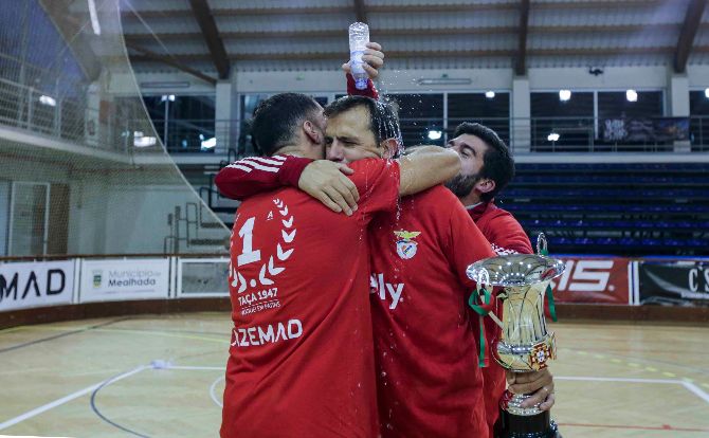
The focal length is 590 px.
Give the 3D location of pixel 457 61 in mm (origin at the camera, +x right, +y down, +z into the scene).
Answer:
(2464, -3753, 14141)

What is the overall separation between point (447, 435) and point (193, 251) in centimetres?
842

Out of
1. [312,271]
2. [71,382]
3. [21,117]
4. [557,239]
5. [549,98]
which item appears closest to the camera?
[312,271]

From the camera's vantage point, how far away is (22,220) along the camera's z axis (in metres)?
7.53

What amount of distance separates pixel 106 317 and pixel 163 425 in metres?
5.94

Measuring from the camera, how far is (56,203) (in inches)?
297

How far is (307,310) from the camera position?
3.87 feet

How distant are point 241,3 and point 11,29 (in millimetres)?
8183

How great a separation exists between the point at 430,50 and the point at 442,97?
122 cm

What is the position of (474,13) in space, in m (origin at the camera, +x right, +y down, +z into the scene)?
(2.67, -4.58, 13.17)

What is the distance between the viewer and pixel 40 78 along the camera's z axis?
6.40 m

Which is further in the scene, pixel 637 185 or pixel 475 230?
pixel 637 185

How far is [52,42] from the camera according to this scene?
6.20m

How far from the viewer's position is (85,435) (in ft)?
11.7

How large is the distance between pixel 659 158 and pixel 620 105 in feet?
6.18

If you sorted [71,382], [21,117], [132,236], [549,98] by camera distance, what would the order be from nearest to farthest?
[71,382]
[21,117]
[132,236]
[549,98]

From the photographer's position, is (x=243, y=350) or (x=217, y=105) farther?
(x=217, y=105)

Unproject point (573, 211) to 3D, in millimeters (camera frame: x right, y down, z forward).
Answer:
(4481, -163, 12141)

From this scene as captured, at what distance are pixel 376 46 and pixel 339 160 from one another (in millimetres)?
407

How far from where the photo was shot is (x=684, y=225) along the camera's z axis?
11.6 meters

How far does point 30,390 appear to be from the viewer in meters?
4.65

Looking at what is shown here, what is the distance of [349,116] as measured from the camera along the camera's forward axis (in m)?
1.36
